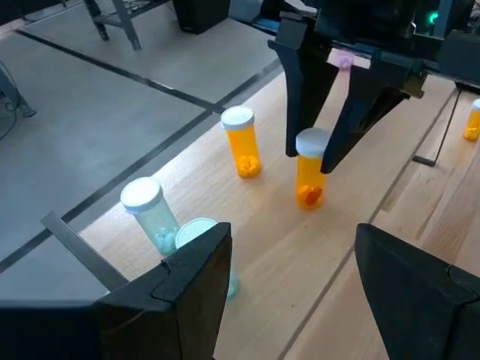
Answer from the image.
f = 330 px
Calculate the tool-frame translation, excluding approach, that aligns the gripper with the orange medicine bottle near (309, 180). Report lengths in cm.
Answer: Right 1.9 cm, down 2.7 cm.
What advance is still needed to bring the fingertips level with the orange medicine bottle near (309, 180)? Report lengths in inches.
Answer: Approx. 5.4 in.
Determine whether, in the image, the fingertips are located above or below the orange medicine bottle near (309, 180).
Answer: Below.
